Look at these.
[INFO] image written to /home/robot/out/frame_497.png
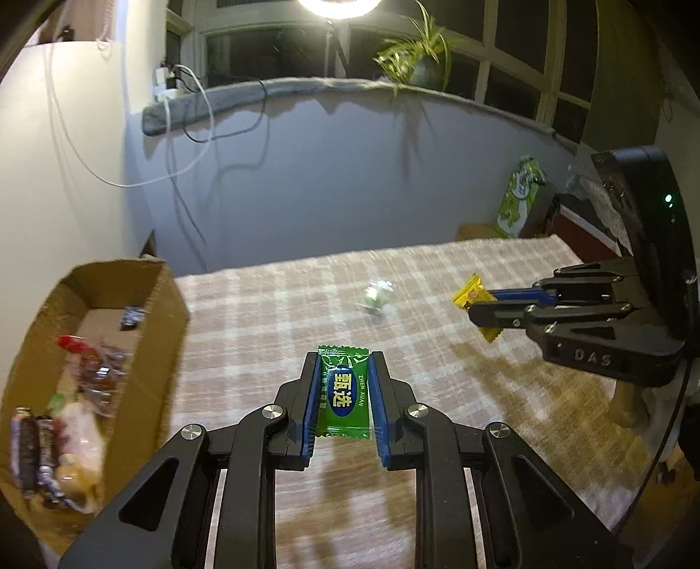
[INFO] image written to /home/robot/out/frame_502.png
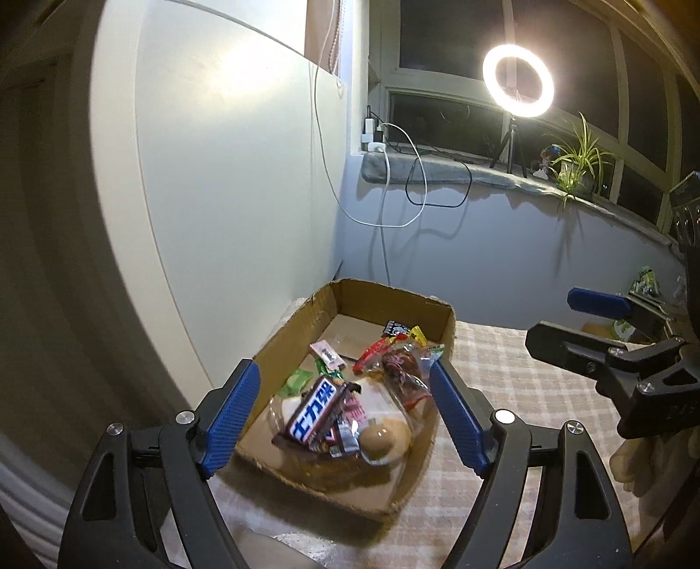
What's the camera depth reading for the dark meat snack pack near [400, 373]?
24.0 cm.
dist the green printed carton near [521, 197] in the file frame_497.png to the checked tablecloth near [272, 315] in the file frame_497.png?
89.9 cm.
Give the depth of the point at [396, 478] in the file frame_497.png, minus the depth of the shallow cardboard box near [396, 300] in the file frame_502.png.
-20.6 cm.
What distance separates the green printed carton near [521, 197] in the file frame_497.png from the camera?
73.6 cm.
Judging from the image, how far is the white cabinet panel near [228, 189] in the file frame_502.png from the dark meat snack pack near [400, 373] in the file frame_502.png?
24.1 cm.
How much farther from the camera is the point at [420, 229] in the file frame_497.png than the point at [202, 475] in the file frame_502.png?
77.9 cm.
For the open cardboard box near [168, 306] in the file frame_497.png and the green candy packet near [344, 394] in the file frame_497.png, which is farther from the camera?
The open cardboard box.
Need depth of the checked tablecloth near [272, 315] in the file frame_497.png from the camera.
23.8 cm.
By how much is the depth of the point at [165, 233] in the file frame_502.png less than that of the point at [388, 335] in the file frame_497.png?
6.8 cm.
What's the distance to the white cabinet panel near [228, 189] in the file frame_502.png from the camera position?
23.0 cm.
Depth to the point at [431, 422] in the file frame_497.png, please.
7.1 cm.
